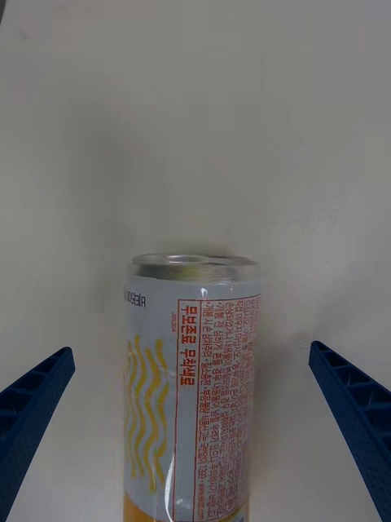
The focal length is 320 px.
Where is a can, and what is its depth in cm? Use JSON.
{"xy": [189, 376], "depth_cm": 10.2}
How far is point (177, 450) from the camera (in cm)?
10.5
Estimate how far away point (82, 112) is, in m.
0.15
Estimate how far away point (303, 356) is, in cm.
14.8
